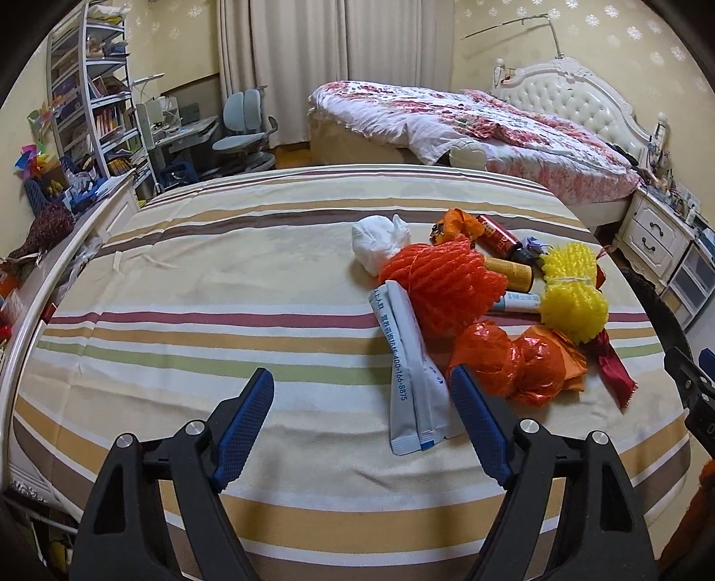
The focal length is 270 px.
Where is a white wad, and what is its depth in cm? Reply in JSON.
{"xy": [378, 244], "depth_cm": 19.9}
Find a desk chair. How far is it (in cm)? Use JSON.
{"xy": [244, 130], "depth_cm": 191.5}
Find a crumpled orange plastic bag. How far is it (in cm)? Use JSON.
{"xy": [505, 362], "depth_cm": 12.4}
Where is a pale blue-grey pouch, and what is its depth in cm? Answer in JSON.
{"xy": [411, 380], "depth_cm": 13.2}
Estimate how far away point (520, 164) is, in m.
0.636
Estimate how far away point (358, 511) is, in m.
0.107
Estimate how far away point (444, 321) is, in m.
0.157
